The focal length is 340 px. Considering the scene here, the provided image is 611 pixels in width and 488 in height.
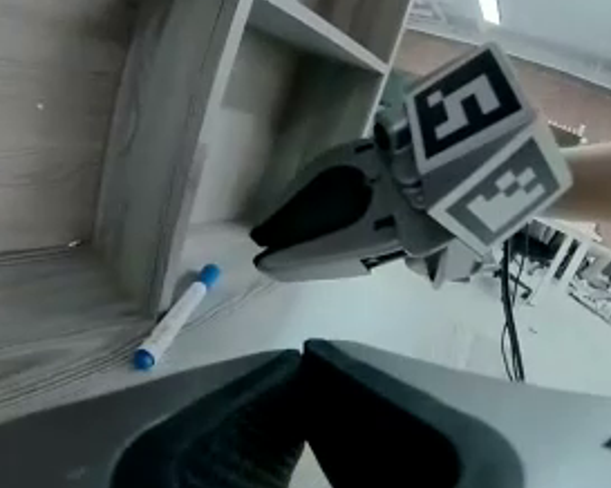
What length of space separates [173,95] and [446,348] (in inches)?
15.24

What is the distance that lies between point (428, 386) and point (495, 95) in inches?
5.12

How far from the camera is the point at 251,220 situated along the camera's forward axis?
0.512 meters

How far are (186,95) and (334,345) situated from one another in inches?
7.38

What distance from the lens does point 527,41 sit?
3567 millimetres

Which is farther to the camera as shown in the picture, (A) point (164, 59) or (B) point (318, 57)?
(B) point (318, 57)

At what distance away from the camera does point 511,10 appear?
3.101m

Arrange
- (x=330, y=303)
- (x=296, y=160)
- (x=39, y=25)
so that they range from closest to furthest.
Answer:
(x=39, y=25)
(x=330, y=303)
(x=296, y=160)

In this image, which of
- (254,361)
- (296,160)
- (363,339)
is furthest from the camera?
(296,160)

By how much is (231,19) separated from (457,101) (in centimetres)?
14.3

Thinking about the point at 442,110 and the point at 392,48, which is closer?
the point at 442,110

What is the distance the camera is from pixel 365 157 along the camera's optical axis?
22.2cm

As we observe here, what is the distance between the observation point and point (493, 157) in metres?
0.128

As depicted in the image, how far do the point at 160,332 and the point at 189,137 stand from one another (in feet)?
0.486

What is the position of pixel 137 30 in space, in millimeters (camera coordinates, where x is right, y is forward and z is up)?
(-147, 233, 178)

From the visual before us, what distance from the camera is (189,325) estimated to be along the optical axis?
28.6 cm

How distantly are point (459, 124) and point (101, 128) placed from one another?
0.967ft

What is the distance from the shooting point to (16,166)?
0.227m

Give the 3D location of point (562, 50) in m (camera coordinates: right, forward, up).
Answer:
(3.486, 3.371, 2.398)

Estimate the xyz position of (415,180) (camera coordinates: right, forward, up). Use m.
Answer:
(0.060, 0.176, 0.033)

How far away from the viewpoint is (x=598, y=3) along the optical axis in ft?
7.021

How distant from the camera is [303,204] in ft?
0.795

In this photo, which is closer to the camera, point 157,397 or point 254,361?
point 157,397
